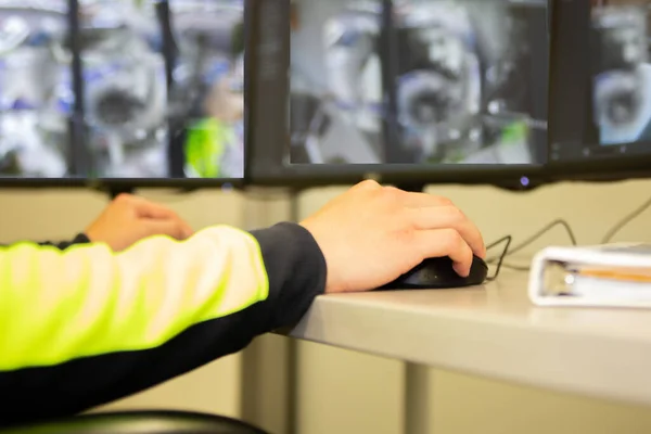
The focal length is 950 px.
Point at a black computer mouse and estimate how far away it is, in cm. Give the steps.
Position in the image: (439, 276)
Edges: (381, 288), (487, 269)
Span in pixels = sqrt((487 - 381)**2 + (288 - 269)**2) = 108 px
Actual span ~ 9.8 cm
Depth = focal length * actual span / span in pixels = 950 * 9.8 / 108 = 86.2 cm
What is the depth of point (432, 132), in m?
1.113
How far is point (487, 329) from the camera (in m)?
0.665
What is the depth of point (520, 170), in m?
1.029
